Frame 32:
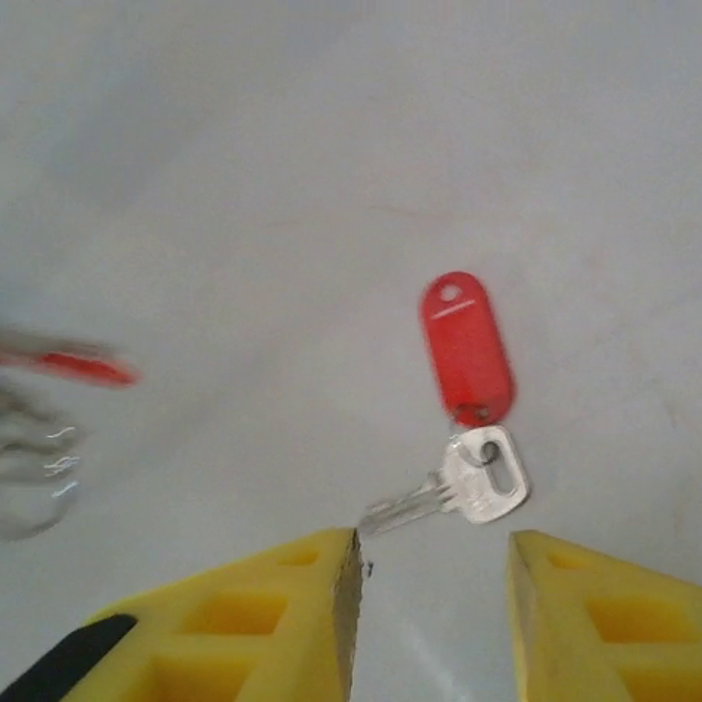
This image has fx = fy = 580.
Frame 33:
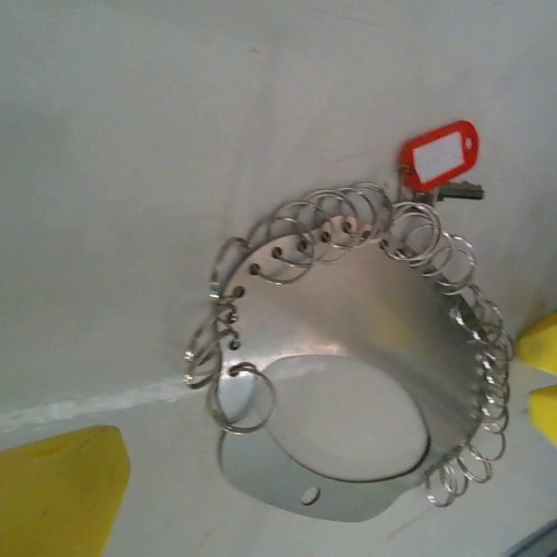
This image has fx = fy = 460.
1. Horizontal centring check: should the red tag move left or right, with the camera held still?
left
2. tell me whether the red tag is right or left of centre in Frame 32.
right
